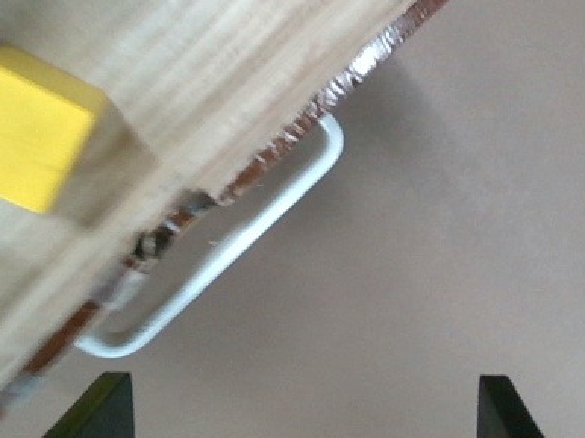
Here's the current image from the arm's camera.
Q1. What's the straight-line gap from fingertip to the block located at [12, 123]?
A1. Close to 16.1 cm.

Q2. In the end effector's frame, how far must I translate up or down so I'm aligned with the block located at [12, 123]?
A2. It's 8.0 cm up in the gripper's frame.

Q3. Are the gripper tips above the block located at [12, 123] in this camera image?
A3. No.

